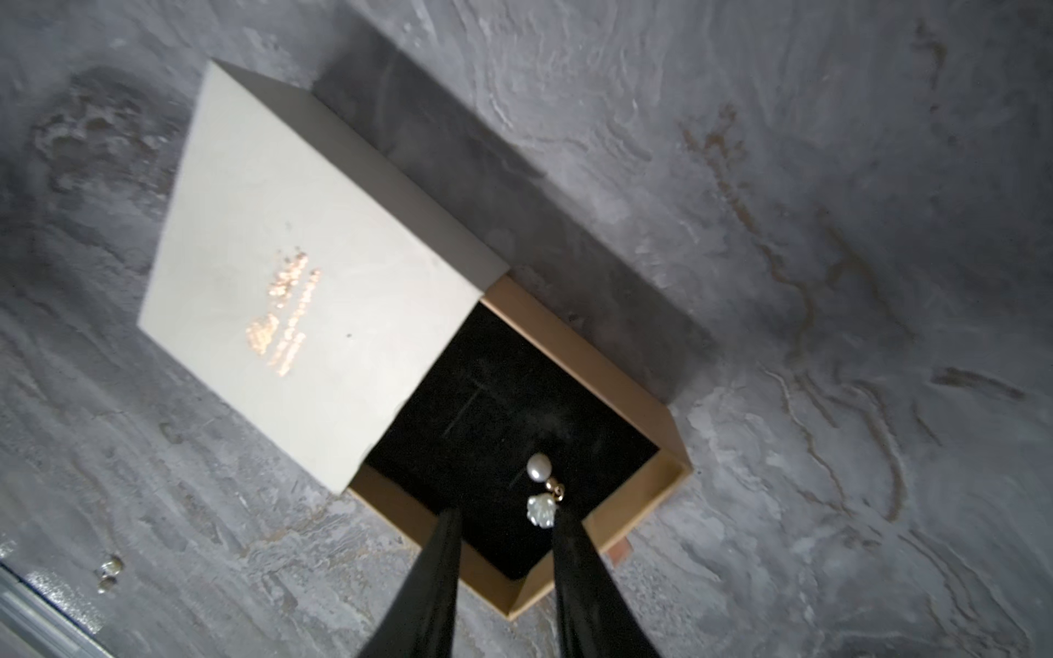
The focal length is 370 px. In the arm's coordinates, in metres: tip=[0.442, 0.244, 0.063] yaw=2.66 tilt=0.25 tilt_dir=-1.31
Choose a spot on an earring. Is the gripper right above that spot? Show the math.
Earring: pixel (543, 505)
Going straight down, the gripper lands at: (529, 453)
Offset right in the picture ≈ 0.006 m
Offset up in the picture ≈ -0.017 m
Picture right, in the arm's axes = (cos(yaw), sin(yaw)) = (cos(2.66), sin(2.66)) = (-0.886, 0.463)
Picture up, in the arm's axes = (-sin(yaw), cos(yaw)) = (-0.463, -0.886)
Move = offset right × picture right + offset up × picture up = 0.006 × (-0.886, 0.463) + (-0.017) × (-0.463, -0.886) = (0.003, 0.018) m
Goal = tip + move = (0.442, 0.244) + (0.003, 0.018) = (0.445, 0.262) m
Length of the move = √(0.003² + 0.018²) = 0.018 m
Lined up (within 0.02 m)? 0.018 < 0.02, so yes
